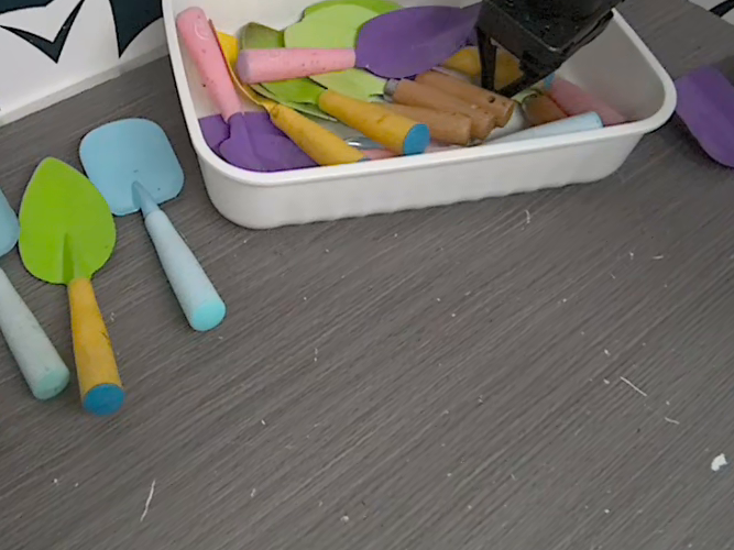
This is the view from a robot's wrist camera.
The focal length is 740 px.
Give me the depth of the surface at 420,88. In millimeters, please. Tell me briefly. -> 612 millimetres, roughly.
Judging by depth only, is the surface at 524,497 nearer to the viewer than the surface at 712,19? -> Yes.
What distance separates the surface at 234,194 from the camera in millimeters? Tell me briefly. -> The depth is 508 millimetres.
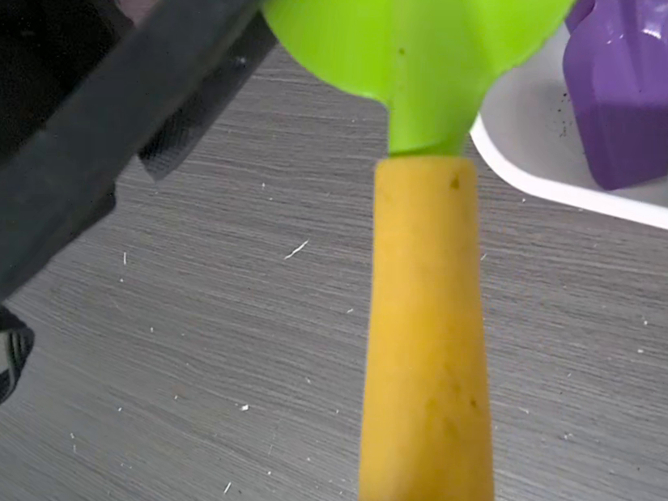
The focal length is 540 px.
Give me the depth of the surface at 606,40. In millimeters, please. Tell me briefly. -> 251 millimetres, roughly.
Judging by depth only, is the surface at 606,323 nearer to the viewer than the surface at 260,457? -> Yes.
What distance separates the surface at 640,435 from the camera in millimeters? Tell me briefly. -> The depth is 262 millimetres.
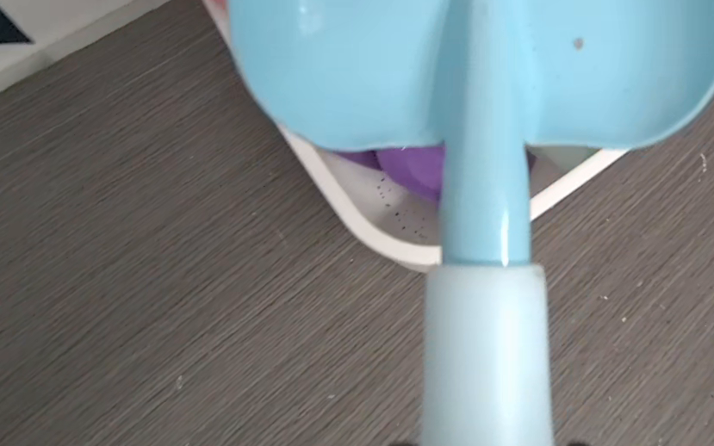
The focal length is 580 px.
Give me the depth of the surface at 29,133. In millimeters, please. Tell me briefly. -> 386 millimetres, roughly.
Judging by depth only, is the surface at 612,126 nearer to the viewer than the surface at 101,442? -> Yes.
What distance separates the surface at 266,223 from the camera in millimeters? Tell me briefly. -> The depth is 346 millimetres.
